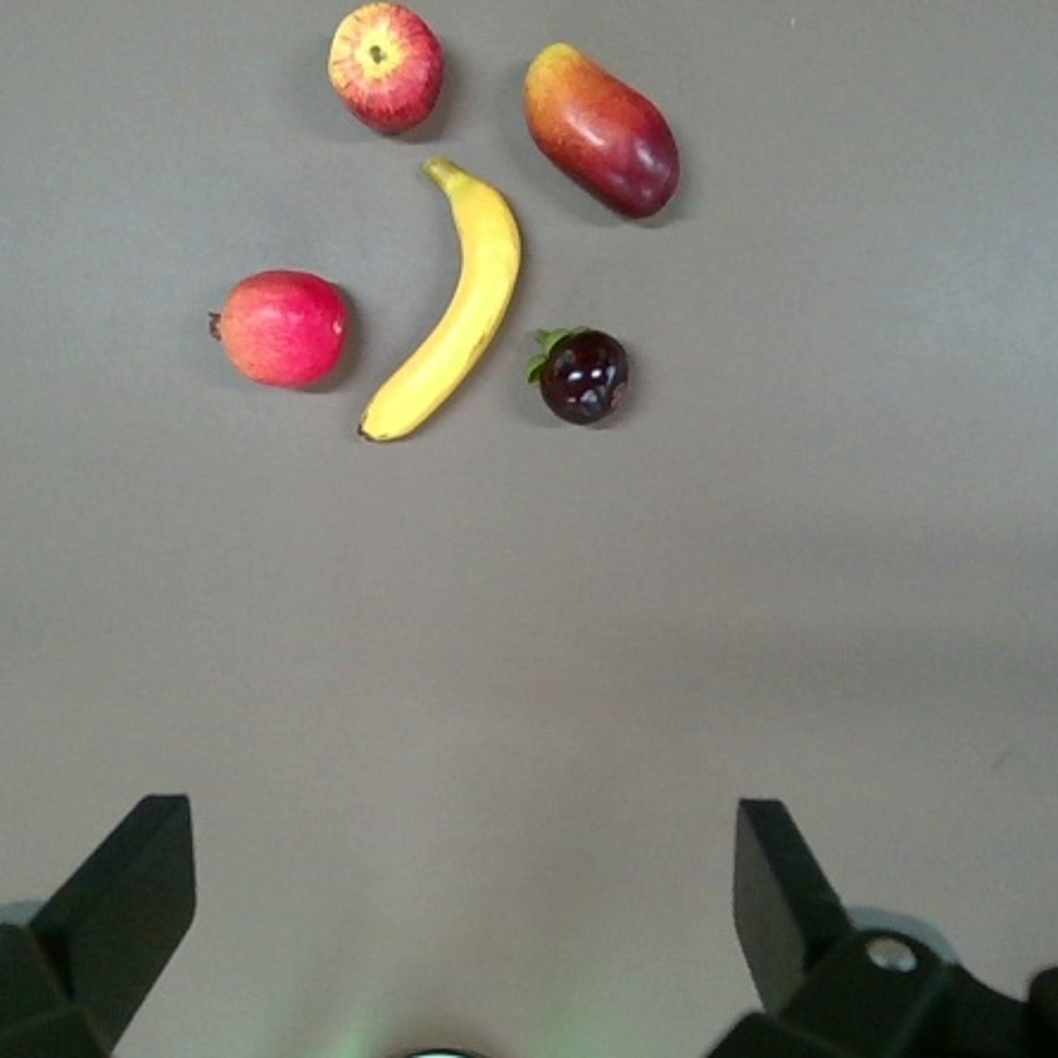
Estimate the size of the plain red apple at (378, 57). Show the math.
Real size ≈ 7.2 cm
Opposite edges: (342, 21), (431, 110)
Size in the image = √((431 - 342)² + (110 - 21)²) = 126 px
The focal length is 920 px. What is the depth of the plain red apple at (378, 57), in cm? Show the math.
Depth = focal length · real size / size in the image = 920 · 7.2 / 126 = 52.6 cm
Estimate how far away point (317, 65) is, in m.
0.61
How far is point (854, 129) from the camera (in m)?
0.60
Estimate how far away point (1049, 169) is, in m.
0.60
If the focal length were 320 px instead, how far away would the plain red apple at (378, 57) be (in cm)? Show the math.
Depth = focal length · real size / size in the image = 320 · 7.2 / 126 = 18.3 cm
